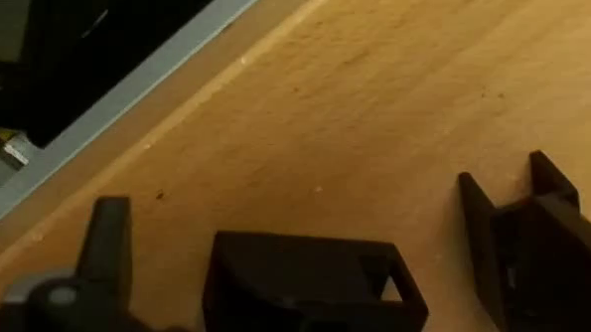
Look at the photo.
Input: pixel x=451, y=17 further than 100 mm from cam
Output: yep
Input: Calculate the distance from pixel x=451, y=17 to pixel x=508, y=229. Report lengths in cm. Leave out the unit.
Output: 8.6
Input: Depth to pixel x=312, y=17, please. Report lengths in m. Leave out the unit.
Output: 0.271
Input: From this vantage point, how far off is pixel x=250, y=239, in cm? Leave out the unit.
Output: 31.7
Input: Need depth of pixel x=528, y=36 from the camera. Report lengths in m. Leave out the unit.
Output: 0.295
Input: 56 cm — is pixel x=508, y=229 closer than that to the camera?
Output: yep
